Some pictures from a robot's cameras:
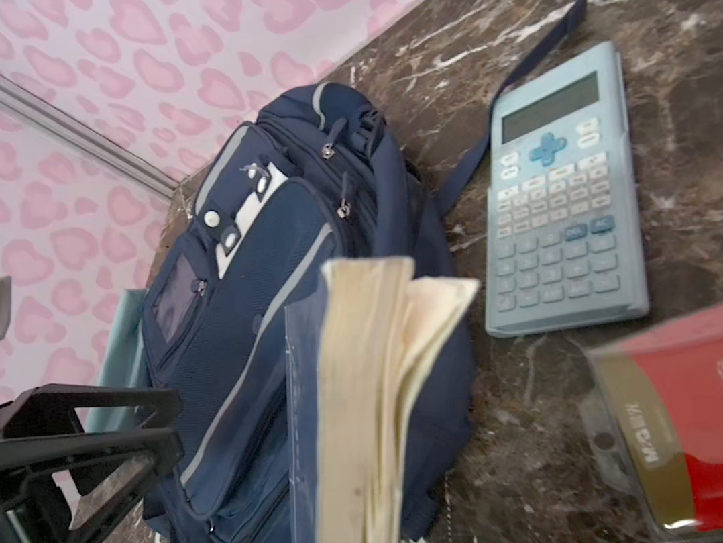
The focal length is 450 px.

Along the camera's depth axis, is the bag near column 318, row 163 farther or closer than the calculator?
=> farther
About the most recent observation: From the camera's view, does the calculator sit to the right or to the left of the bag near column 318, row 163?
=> right
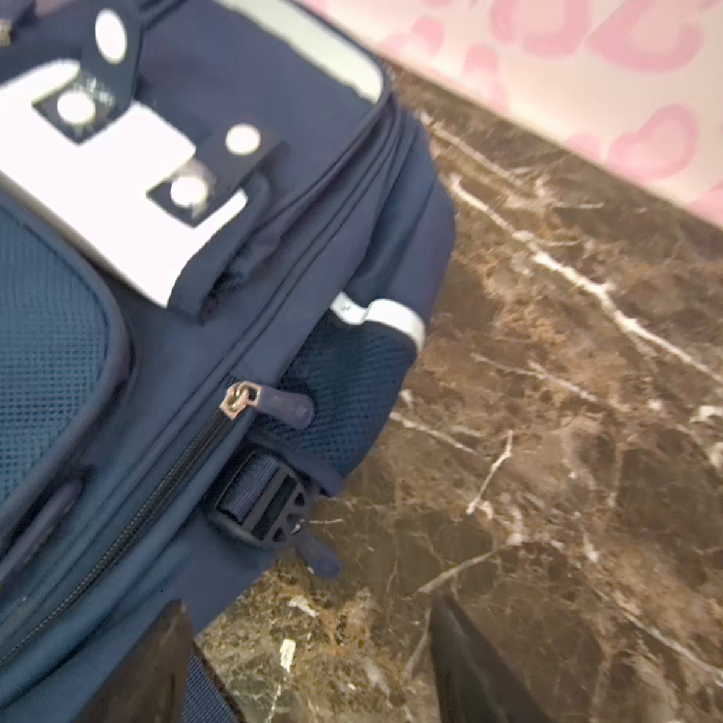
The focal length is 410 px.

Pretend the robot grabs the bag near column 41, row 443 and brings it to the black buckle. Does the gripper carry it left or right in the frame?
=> right
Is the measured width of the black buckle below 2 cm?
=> Nope.
